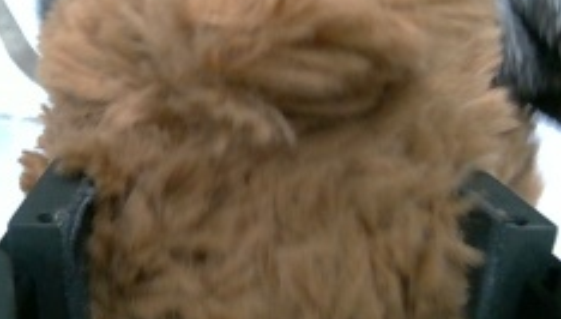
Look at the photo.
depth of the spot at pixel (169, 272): 3 in.
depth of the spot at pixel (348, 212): 3 in.
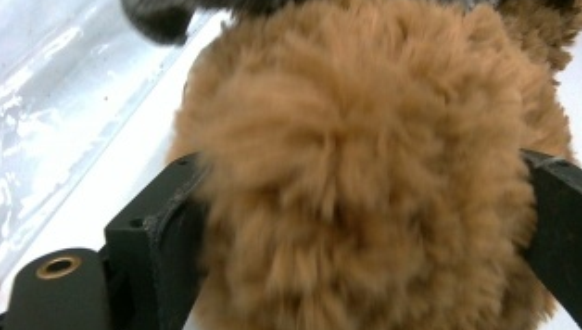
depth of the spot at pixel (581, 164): 8 in.
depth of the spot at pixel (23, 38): 12 in.
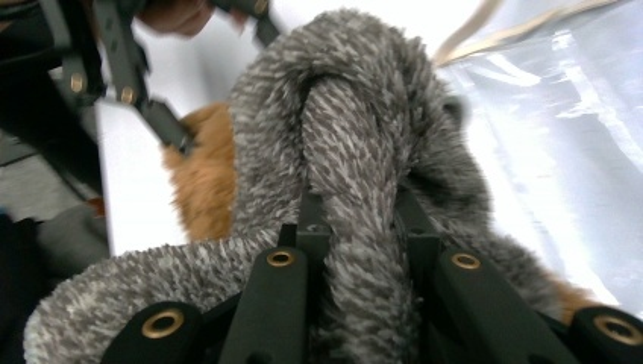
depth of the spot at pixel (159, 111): 6 in.
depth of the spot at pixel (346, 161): 3 in.
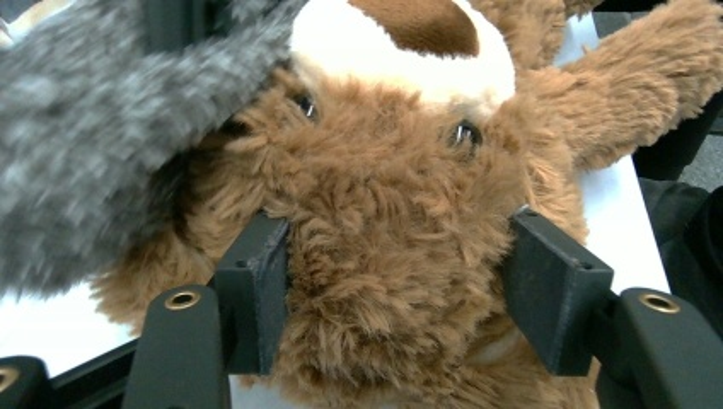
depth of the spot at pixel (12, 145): 4 in.
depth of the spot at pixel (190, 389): 2 in.
